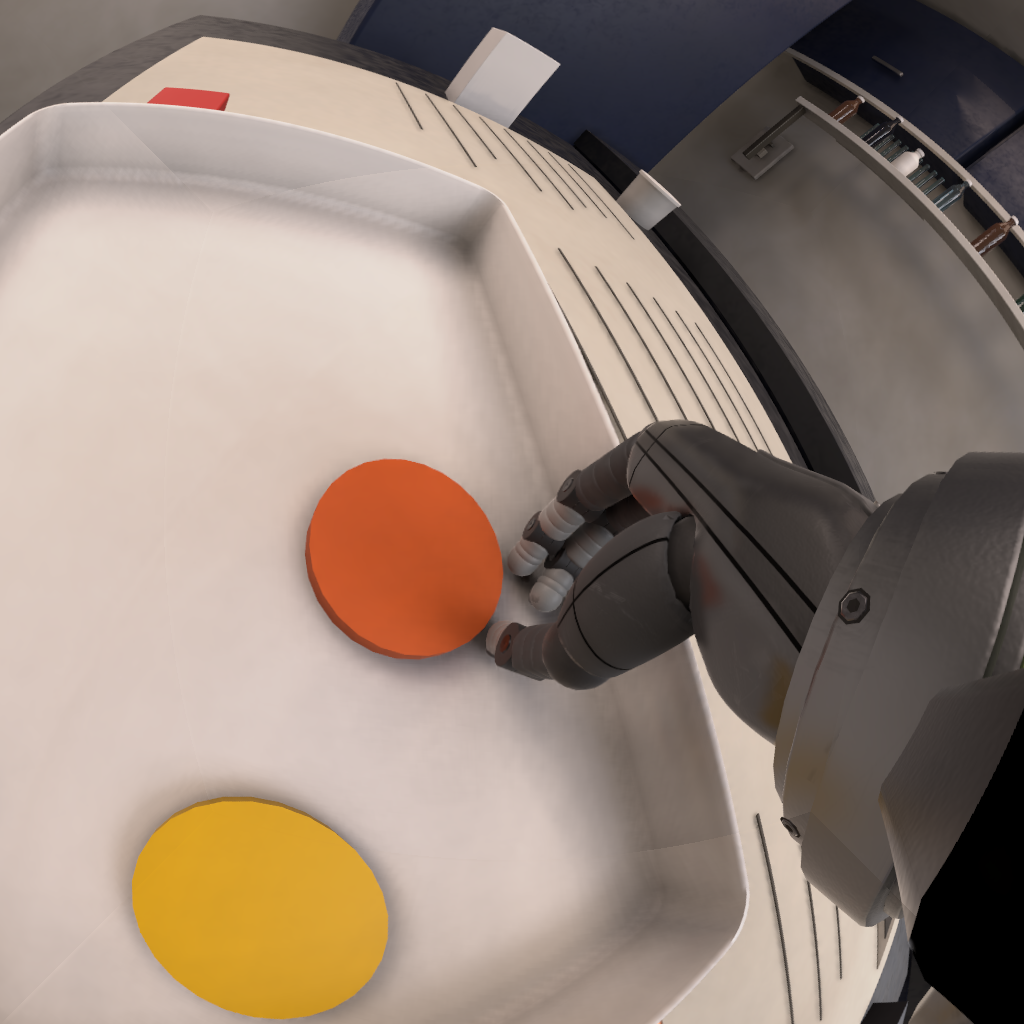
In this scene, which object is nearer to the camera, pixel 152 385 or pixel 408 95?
pixel 152 385

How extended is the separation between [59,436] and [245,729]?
0.11 meters

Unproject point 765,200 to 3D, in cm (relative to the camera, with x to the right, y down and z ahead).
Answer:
(130.6, -160.4, 162.1)

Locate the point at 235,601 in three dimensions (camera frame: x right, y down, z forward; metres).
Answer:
(-0.078, 0.025, 0.106)

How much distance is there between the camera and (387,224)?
22.9cm

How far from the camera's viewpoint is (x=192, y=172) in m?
0.15

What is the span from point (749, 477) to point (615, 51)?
1.78 metres

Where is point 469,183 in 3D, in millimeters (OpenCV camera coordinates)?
(-26, -203, 221)

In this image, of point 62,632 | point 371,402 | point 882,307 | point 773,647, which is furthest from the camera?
point 882,307

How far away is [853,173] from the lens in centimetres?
121.7

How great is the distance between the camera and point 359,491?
137mm

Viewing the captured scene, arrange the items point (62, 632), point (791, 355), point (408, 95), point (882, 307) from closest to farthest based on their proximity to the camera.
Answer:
point (62, 632)
point (408, 95)
point (791, 355)
point (882, 307)

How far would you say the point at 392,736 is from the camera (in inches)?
4.54

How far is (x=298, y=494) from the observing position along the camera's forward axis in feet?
0.43

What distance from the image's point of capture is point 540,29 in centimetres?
78.5

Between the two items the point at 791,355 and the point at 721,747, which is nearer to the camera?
the point at 721,747

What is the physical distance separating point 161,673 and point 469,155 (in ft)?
1.80

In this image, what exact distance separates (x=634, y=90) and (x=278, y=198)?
5.599 ft

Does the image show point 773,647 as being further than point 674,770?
No

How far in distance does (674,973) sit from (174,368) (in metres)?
0.27

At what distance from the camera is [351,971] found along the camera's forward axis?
0.07 meters

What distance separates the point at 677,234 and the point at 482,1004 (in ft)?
4.62

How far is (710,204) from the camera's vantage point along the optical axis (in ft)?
6.13
